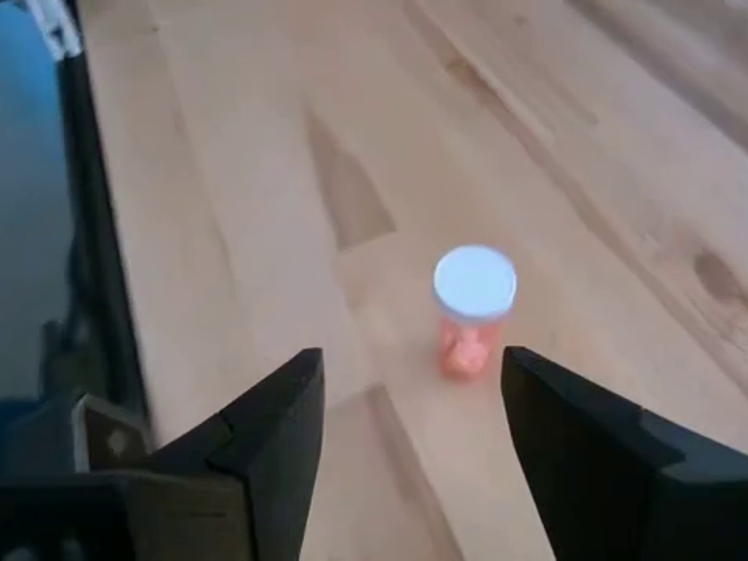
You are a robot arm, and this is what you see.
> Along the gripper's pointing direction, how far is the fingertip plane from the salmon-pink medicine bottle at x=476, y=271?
About 5.7 centimetres.
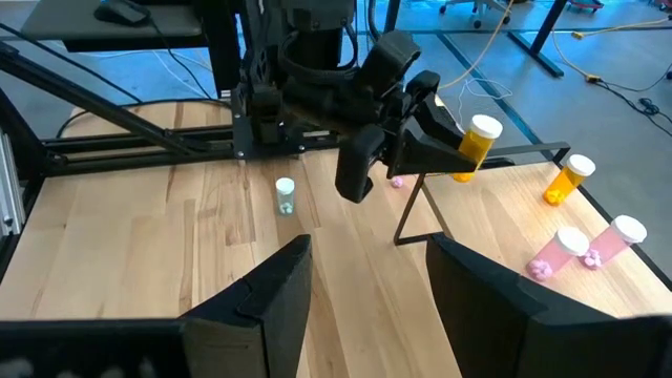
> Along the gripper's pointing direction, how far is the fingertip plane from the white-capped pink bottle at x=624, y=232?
About 17.8 centimetres.
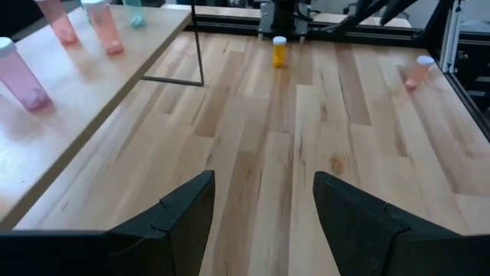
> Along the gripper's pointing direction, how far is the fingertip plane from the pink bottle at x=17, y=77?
About 12.6 centimetres.
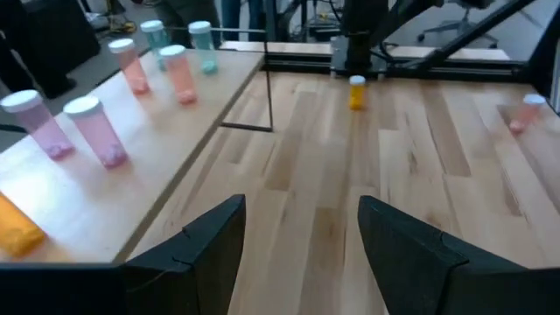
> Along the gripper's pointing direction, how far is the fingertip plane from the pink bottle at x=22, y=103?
About 14.1 centimetres.
